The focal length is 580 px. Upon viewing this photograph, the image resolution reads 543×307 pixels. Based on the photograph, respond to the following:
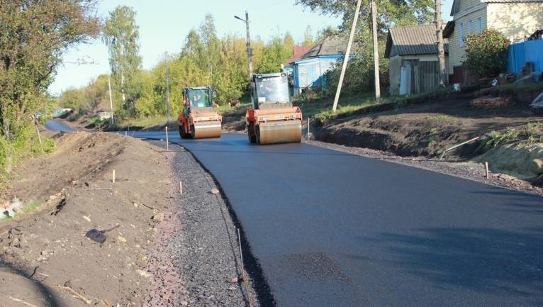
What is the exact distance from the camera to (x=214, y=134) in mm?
29469

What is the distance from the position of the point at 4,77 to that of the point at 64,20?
13.3 feet

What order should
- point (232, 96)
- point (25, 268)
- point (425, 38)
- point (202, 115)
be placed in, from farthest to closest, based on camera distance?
point (232, 96)
point (425, 38)
point (202, 115)
point (25, 268)

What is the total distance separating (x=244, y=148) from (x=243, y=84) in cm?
4293

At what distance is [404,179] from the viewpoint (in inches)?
477

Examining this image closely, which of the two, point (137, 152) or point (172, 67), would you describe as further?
point (172, 67)

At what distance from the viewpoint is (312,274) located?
6344 millimetres

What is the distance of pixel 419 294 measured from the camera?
5.52 meters

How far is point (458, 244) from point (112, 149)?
18894mm

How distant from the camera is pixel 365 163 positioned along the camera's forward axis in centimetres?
1516

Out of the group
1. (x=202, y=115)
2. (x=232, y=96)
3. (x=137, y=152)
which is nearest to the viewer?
(x=137, y=152)

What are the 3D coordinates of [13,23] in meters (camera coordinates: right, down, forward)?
(-9.98, -5.04, 22.45)

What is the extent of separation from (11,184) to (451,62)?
82.9 feet

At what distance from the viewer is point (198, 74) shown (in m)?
64.0

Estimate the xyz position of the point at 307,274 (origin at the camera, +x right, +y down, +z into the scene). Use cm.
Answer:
(39, 132, 634)

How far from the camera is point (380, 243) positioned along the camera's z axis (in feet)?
24.1

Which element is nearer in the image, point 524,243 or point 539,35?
point 524,243

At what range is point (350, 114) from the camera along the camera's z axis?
89.2 feet

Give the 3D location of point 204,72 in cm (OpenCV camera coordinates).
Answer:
(-755, -910, 6550)

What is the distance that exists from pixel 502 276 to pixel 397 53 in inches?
1316

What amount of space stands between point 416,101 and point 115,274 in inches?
812

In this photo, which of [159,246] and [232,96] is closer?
[159,246]

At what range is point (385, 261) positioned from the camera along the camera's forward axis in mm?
6570
